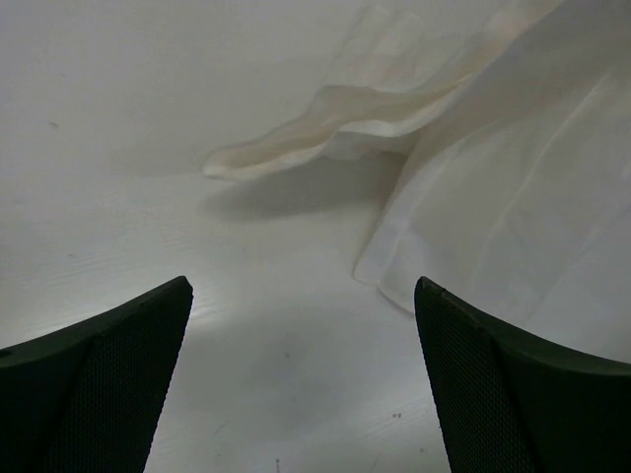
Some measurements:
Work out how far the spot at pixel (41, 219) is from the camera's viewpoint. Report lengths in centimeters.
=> It's roughly 30.4 cm from the lens.
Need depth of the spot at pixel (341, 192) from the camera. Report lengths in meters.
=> 0.393 m or so.
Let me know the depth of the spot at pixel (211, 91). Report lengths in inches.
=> The depth is 14.8 in.
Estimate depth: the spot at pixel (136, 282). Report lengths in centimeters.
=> 31.5 cm or so.
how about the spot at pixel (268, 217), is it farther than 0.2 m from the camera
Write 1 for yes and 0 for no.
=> 1
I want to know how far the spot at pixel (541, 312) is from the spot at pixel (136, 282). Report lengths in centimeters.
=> Roughly 42.4 cm in a straight line.
